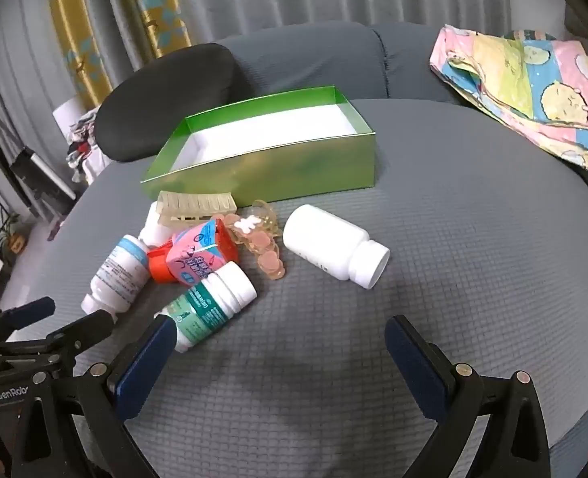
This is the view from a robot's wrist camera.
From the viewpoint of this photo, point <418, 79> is forty-five centimetres away.
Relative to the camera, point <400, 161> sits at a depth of thirty centimetres.
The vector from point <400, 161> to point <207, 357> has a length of thirty-two centimetres.
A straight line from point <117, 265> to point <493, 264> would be thirty-six centimetres long.
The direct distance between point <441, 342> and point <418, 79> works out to fifty-eight centimetres.
